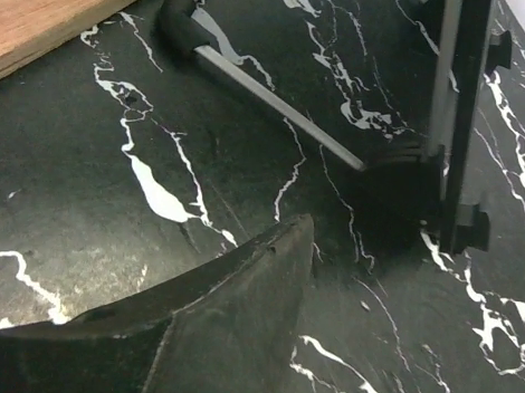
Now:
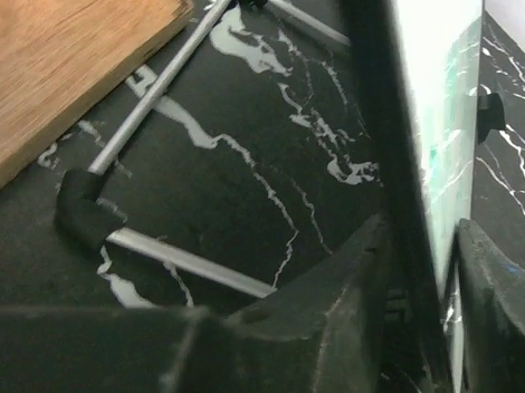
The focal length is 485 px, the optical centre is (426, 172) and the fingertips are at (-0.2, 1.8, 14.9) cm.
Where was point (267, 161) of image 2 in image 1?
[286, 89]
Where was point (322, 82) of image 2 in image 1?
[346, 30]
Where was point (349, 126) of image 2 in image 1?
[365, 76]
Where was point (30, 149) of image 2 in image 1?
[78, 23]
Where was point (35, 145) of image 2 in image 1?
[82, 21]
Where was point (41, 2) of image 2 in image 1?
out of view
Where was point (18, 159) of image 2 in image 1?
[66, 29]
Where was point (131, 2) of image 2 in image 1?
out of view
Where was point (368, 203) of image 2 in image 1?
[372, 149]
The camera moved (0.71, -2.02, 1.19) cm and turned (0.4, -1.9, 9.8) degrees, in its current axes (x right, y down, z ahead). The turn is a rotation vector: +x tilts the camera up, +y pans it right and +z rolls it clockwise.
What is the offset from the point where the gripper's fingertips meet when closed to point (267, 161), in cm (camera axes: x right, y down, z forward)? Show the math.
In image 1: (286, 89)
Lens distortion: small
With the camera's turn undone = (286, 89) rotated by (-0.4, 1.9, -9.8) degrees = (292, 117)
Shift in y = 117 - 161 = -44 px
Pixels from centre = 117 - 172 = -55 px
Depth = (focal length * move down - pixels from centre * move ahead) / shift = (485 * (-2.02) - (-55) * 1.19) / (-44) = (-979.7 - (-65.45)) / (-44) = -914.25 / (-44) = 20.8 cm
Right of the camera = (x - centre x) * depth / focal length = (267 - 426) * 20.8 / 485 = -6.8 cm
Down from the camera = (y - centre y) * depth / focal length = (161 - 172) * 20.8 / 485 = -0.5 cm
From the fingertips = (right, down, depth) - fingertips = (-6.8, -0.5, 20.8) - (-0.2, 1.8, 14.9) = (-6.6, -2.3, 5.9) cm
If I closed now, would that point be between the fingertips? no
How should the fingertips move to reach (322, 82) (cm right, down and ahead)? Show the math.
In image 1: (346, 30)
Lens distortion: small
With the camera's turn undone = (346, 30) rotated by (-0.4, 1.9, -9.8) degrees = (340, 49)
Shift in y = 49 - 82 = -33 px
Pixels from centre = 49 - 172 = -123 px
Depth = (focal length * move down - pixels from centre * move ahead) / shift = (485 * (-2.02) - (-123) * 1.19) / (-33) = (-979.7 - (-146.37)) / (-33) = -833.33 / (-33) = 25.3 cm
Right of the camera = (x - centre x) * depth / focal length = (322 - 426) * 25.3 / 485 = -5.4 cm
Down from the camera = (y - centre y) * depth / focal length = (82 - 172) * 25.3 / 485 = -4.7 cm
From the fingertips = (right, down, depth) - fingertips = (-5.4, -4.7, 25.3) - (-0.2, 1.8, 14.9) = (-5.2, -6.5, 10.4) cm
If I closed now, would that point be between the fingertips? no
